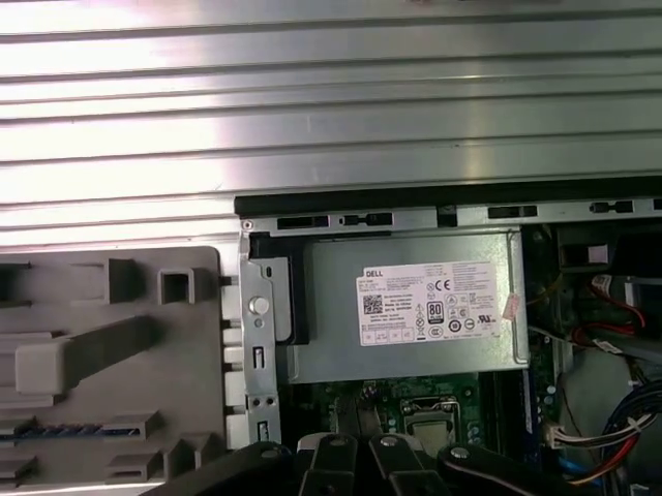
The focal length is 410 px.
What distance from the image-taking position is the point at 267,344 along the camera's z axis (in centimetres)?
20.9

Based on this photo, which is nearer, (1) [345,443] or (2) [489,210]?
(1) [345,443]

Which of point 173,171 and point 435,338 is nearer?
point 435,338

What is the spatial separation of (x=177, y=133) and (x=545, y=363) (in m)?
0.397

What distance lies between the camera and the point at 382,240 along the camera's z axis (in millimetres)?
225

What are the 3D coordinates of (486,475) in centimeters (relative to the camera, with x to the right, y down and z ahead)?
(3.9, 5.5, 10.1)

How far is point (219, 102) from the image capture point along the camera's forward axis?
1.257 ft

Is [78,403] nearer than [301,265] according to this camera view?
No

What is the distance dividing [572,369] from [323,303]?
0.945ft

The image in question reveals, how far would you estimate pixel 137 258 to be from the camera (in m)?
0.374

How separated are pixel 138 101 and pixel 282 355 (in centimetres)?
29.9

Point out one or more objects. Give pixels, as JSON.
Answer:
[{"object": "grey fixture", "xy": [115, 363]}]

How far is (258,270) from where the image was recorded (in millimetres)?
210

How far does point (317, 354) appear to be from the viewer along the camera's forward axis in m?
0.222

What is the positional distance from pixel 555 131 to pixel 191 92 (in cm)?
34.9

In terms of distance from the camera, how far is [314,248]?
0.224 metres

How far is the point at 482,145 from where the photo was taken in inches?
15.31

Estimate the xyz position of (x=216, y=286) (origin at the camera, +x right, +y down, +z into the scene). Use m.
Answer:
(-0.103, 0.030, 0.374)
